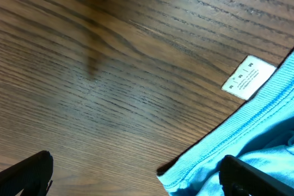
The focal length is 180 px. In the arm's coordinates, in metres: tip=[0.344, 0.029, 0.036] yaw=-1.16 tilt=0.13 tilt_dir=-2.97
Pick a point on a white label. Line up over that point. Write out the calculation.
White label: pixel (248, 77)
Spot straight below the gripper: (138, 109)
Error right in the image ≈ 0.071 m
Error up in the image ≈ 0.030 m
Image right, in the arm's axes = (cos(yaw), sin(yaw)) = (cos(-1.16), sin(-1.16)) = (0.399, -0.917)
Image up, in the arm's axes = (-sin(yaw), cos(yaw)) = (0.917, 0.399)
Move = error right · image right + error up · image up = 0.071 · (0.399, -0.917) + 0.030 · (0.917, 0.399) = (0.056, -0.053) m
Target = tip + move = (0.344, 0.029) + (0.056, -0.053) = (0.400, -0.024) m
Length of the move = √(0.056² + (-0.053)²) = 0.077 m
Lined up before the move (within 0.02 m)? 0.077 ≥ 0.02, so no
